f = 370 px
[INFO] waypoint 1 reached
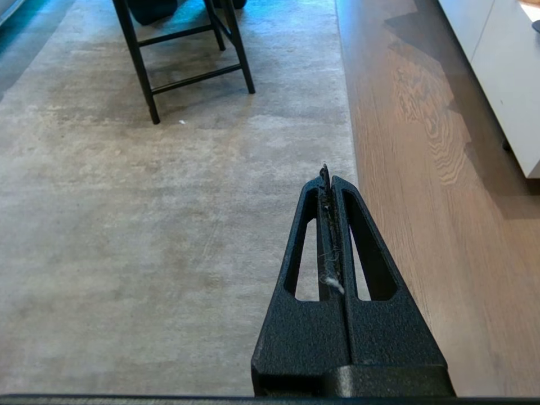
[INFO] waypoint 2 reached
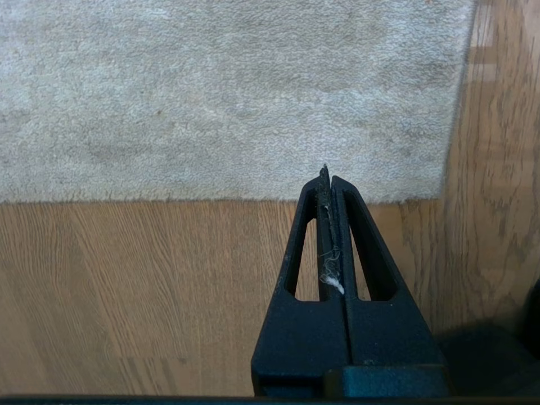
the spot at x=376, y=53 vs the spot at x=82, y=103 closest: The spot at x=376, y=53
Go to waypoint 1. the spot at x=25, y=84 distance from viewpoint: 1.73 metres
